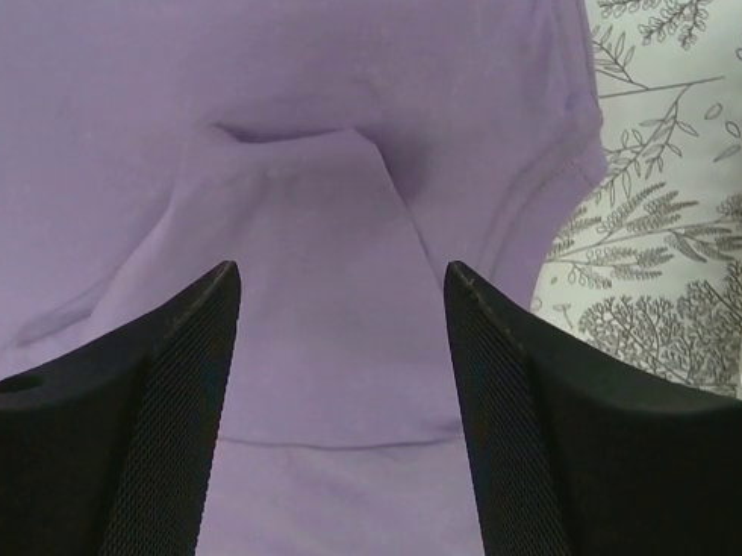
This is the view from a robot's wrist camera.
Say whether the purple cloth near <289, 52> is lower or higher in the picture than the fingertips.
higher
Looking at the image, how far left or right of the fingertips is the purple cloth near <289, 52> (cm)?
2.0 left
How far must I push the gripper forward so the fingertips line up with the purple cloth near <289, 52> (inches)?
4.0
